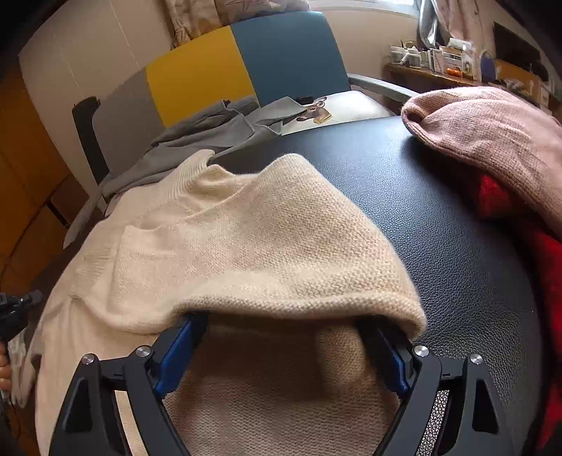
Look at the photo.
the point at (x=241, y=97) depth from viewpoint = 0.640 metres
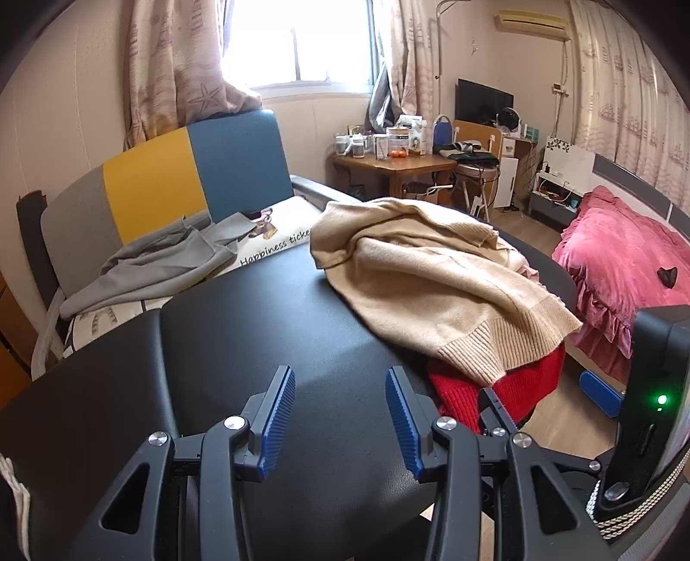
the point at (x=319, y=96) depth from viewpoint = 1.132 metres
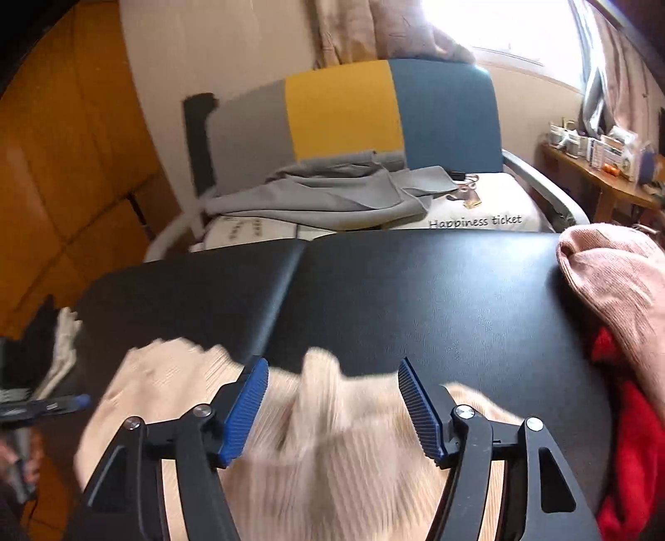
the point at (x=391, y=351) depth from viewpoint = 0.232 metres
